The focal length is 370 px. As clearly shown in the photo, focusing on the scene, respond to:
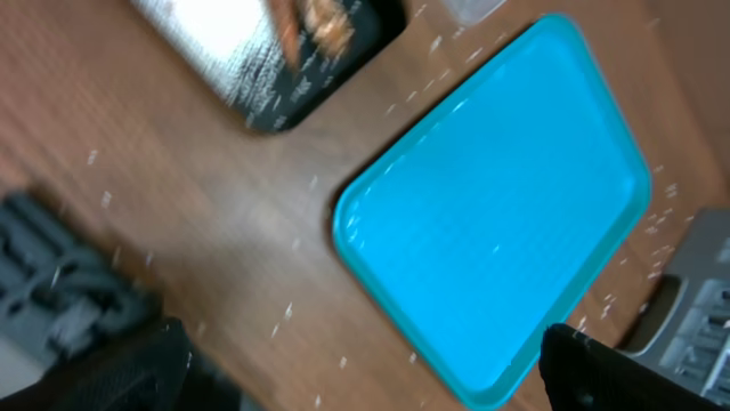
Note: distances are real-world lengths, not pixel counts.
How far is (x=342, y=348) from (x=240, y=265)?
0.410 feet

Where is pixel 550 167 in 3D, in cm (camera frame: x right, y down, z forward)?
(22.9, -5.0, 46.0)

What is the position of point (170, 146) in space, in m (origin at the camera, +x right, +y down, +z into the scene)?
(-0.155, -0.048, 0.291)

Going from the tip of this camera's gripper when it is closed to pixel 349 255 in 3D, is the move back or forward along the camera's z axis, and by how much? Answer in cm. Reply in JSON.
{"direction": "forward", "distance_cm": 24.9}

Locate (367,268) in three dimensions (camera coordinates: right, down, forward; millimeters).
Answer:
(1, 59, 357)

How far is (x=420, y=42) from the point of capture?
0.386 m

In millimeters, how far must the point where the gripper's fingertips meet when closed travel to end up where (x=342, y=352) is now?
275

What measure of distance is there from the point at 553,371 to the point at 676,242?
2.170 ft

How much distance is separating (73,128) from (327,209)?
0.663 feet

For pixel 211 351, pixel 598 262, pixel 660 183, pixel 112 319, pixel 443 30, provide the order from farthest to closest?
pixel 660 183 → pixel 598 262 → pixel 443 30 → pixel 211 351 → pixel 112 319

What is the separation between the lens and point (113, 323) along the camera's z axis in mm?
253

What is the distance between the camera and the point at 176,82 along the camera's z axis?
0.293 metres

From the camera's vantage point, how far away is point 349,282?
35.3 cm

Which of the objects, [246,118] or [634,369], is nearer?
[634,369]

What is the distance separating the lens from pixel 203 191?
30.1cm

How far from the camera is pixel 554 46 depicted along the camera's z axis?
46.4 cm

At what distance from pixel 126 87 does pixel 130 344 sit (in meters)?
0.272

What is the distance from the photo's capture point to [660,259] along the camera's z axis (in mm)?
561

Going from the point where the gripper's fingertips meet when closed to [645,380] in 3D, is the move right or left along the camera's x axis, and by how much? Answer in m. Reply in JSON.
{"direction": "right", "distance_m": 0.050}

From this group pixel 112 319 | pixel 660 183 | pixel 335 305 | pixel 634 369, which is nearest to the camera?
pixel 634 369

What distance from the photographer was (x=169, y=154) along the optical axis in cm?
29.1

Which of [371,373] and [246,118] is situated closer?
[246,118]

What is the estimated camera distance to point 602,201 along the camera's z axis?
1.643 feet

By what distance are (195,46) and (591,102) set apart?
0.481 meters

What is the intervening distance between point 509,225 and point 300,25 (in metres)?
0.308

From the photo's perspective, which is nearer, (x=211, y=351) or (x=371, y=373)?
(x=211, y=351)

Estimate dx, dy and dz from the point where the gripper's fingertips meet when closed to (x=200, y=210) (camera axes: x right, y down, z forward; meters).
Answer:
(-0.134, -0.031, 0.205)
